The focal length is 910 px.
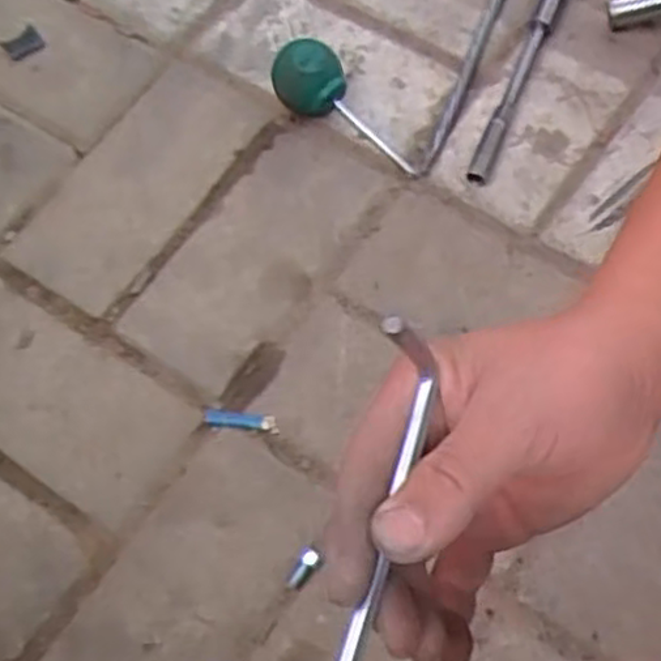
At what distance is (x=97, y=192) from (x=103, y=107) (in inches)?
2.85

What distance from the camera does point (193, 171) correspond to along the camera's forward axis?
637 mm

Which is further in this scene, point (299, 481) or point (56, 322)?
point (56, 322)

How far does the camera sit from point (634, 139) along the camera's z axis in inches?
24.03

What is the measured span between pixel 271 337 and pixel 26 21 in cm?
31.9

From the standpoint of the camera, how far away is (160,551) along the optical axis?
52.6 cm

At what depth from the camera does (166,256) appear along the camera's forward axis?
609 millimetres

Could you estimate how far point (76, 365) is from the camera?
582 mm

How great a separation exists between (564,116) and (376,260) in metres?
0.169

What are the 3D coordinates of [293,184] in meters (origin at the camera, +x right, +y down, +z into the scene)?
(-0.024, -0.096, 0.615)

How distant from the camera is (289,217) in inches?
23.82

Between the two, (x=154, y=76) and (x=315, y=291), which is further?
(x=154, y=76)

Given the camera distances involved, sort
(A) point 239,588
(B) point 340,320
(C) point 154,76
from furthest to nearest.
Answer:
(C) point 154,76, (B) point 340,320, (A) point 239,588

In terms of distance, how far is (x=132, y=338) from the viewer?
1.919ft

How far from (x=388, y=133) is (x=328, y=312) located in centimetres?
13.7

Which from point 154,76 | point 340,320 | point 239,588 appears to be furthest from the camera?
point 154,76

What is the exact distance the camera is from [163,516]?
0.535 metres

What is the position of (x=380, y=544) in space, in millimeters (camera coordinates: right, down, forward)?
(15, 62, 258)

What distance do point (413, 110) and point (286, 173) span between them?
9.9 centimetres

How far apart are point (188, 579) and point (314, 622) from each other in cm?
7.6

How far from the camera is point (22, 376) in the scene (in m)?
0.582

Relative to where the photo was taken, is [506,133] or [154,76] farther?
[154,76]

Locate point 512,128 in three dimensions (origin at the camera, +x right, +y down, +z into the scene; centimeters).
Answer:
(12.4, -13.6, 61.4)
